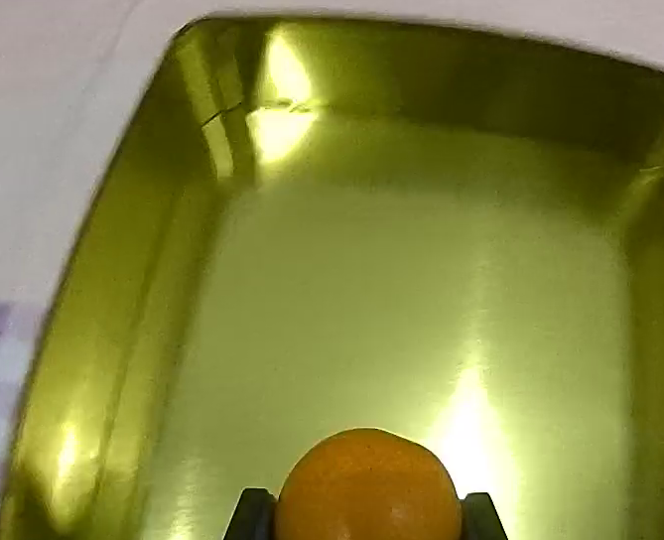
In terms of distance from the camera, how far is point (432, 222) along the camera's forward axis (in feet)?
0.651

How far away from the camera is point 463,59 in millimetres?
184

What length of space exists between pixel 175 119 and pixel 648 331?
0.166 m

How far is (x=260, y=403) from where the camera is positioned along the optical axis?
175 mm

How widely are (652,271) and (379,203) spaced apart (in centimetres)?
9.5

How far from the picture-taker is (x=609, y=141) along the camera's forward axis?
20.0 centimetres

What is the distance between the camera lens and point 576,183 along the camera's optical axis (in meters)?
0.203

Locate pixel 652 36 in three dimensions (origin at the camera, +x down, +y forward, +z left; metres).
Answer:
(-0.113, 0.241, -0.145)

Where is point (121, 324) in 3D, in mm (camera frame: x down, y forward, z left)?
(15, 172, 62)

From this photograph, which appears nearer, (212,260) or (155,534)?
(155,534)

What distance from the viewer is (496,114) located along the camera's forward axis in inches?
8.05

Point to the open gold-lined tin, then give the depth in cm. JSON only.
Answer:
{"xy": [123, 312], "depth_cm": 17.2}

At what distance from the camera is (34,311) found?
0.195 metres

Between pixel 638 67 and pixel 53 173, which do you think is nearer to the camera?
pixel 638 67

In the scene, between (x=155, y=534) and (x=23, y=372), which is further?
(x=23, y=372)

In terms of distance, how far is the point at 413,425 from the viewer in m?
0.169

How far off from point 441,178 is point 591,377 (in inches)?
3.29

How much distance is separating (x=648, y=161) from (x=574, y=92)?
0.042 metres
